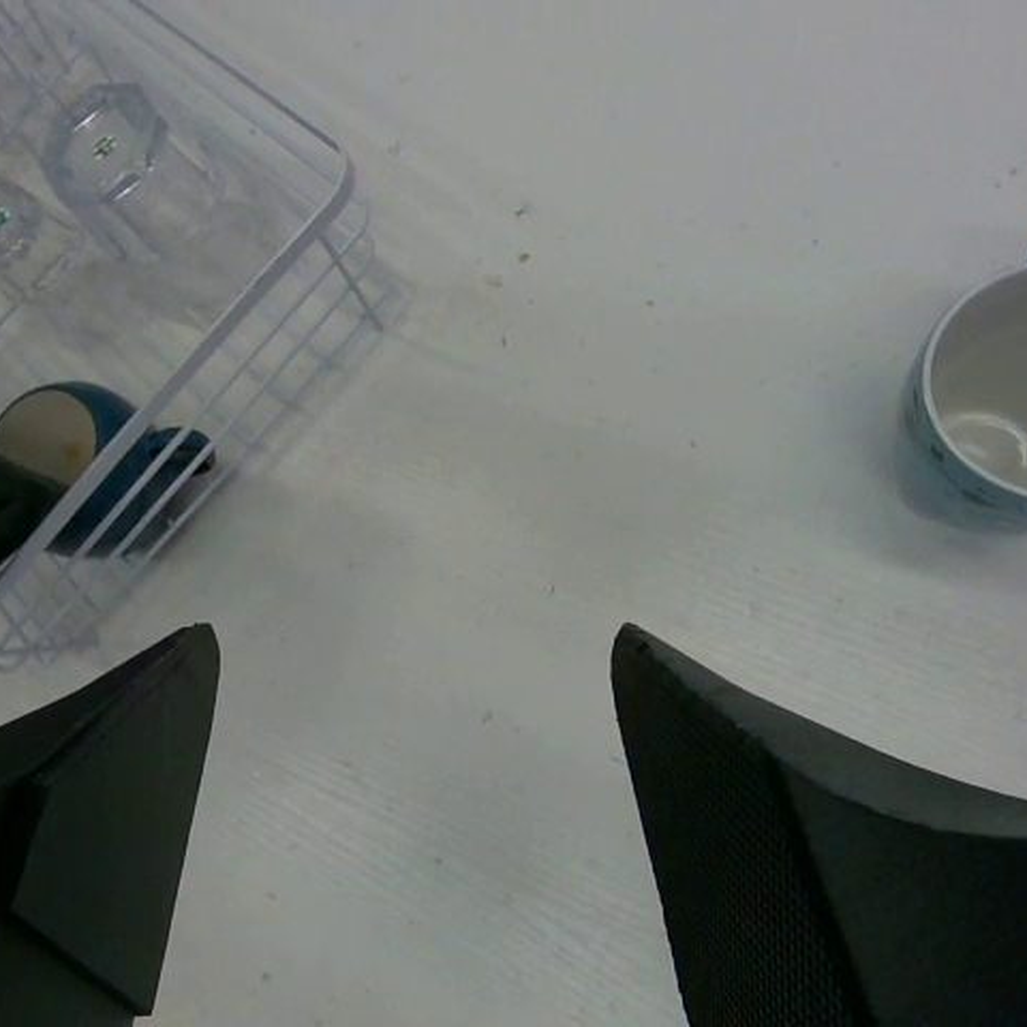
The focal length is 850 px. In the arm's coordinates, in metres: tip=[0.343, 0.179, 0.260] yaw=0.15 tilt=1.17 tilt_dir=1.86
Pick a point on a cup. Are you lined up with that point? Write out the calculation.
Cup: at (54, 428)
Where the gripper would land if lowered vertically: (588, 709)
Error right in the image: about -0.227 m
Error up in the image: about 0.127 m
Image right, in the arm's axes = (cos(yaw), sin(yaw)) = (cos(0.15), sin(0.15)) = (0.989, 0.149)
Image up, in the arm's axes = (-sin(yaw), cos(yaw)) = (-0.149, 0.989)
Move = error right * image right + error up * image up = -0.227 * (0.989, 0.149) + 0.127 * (-0.149, 0.989) = (-0.243, 0.092) m
Target = tip + move = (0.343, 0.179) + (-0.243, 0.092) = (0.100, 0.271) m
Distance to move = sqrt((-0.243)^2 + 0.092^2) = 0.260 m
Lined up (within 0.02 m)? 0.260 >= 0.02, so no
